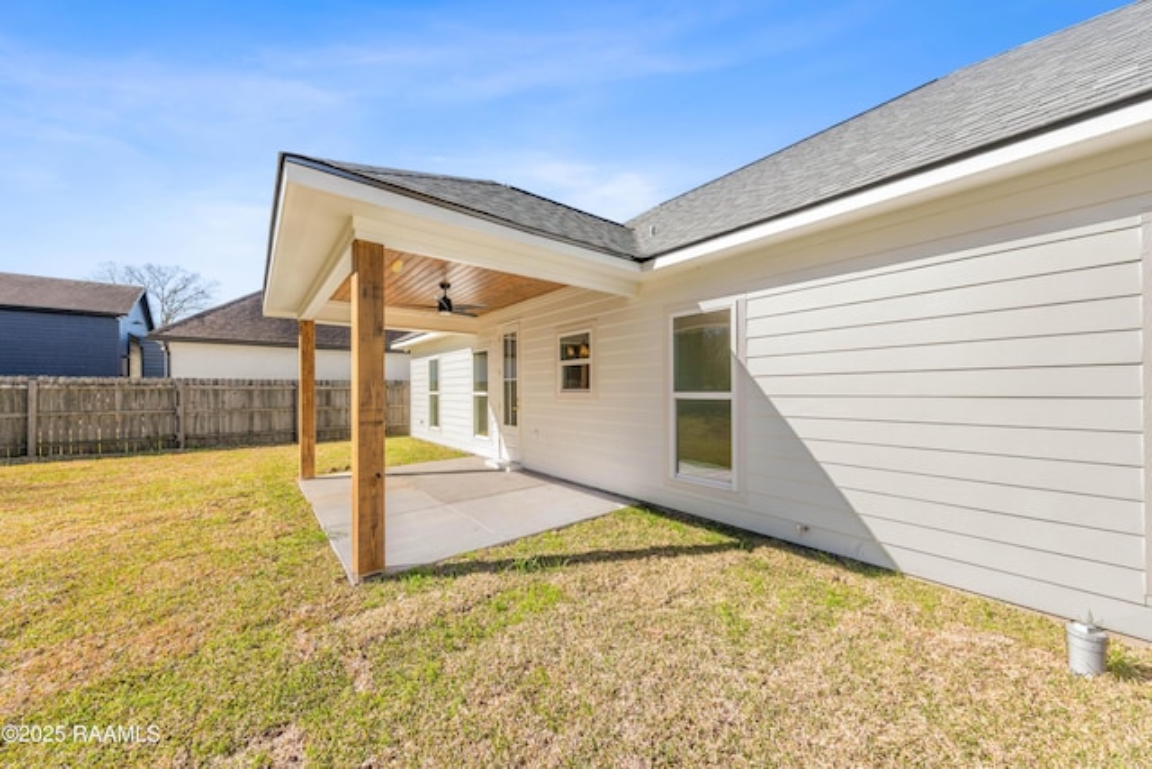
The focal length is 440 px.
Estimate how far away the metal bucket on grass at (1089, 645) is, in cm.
217.0
